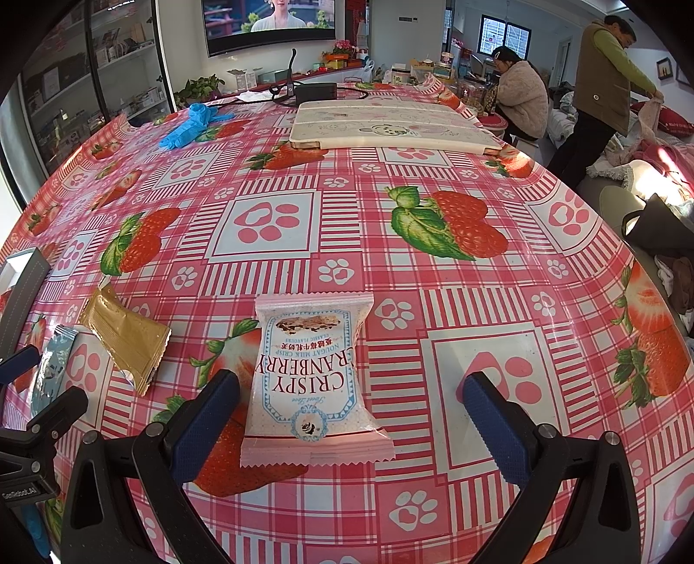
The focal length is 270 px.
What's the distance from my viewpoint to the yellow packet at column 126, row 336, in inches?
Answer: approximately 4.2 inches
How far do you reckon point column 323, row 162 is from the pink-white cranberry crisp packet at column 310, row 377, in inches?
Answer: approximately 7.9 inches
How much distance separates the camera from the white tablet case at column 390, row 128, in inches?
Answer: approximately 10.0 inches
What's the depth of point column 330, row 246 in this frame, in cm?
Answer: approximately 15.9 centimetres
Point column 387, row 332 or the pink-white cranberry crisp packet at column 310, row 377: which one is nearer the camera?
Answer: the pink-white cranberry crisp packet at column 310, row 377
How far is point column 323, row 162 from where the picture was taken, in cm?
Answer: approximately 22.3 centimetres
